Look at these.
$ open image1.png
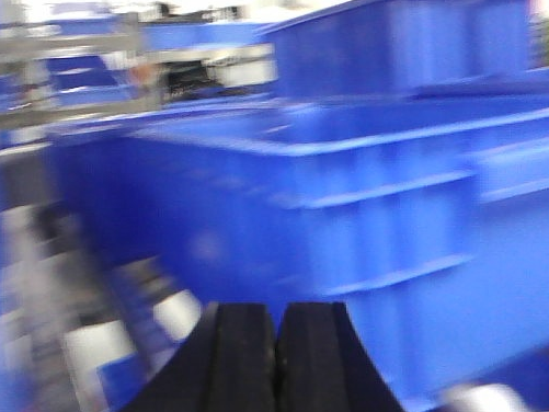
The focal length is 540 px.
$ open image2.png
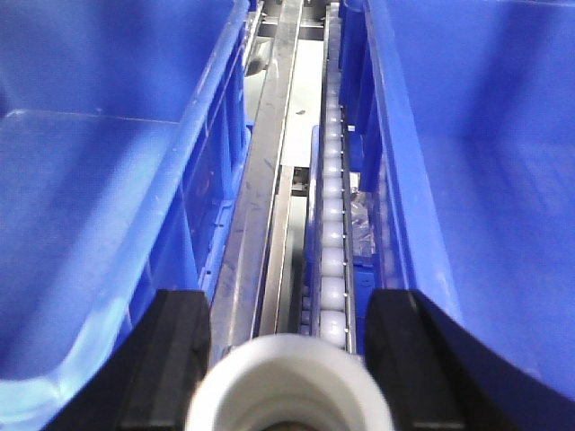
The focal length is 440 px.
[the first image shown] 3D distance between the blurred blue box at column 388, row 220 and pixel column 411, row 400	112mm
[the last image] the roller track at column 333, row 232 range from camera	462mm
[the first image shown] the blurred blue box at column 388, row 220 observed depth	306mm
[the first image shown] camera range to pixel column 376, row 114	688mm
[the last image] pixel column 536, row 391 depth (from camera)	69mm
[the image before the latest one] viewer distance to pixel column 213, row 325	102mm
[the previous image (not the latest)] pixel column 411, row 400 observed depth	330mm
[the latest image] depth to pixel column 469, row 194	483mm
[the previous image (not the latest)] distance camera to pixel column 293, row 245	308mm
